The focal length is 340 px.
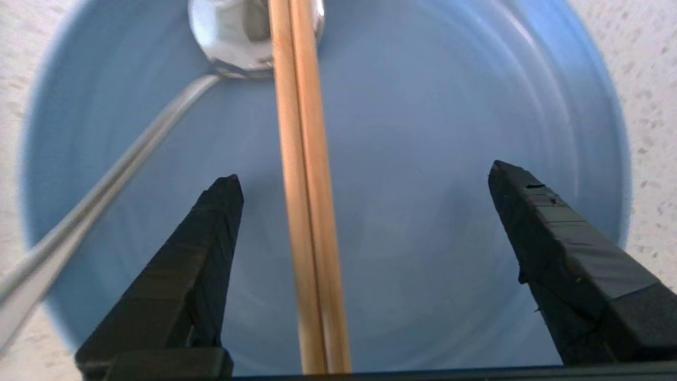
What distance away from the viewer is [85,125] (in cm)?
14.7

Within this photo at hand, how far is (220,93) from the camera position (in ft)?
0.526

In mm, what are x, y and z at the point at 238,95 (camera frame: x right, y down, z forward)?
(-47, -47, 159)

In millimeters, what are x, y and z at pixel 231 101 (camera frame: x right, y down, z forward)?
(-50, -44, 159)

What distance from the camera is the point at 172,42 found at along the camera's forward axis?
6.09 inches

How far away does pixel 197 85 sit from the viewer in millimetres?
159

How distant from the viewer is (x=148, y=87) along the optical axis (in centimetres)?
15.5

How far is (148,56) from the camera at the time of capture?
15.3 centimetres

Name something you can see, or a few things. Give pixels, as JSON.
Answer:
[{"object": "metal spoon", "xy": [132, 159]}, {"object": "plate", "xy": [449, 132]}]

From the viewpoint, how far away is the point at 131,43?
14.9 cm

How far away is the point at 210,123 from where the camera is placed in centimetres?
15.8
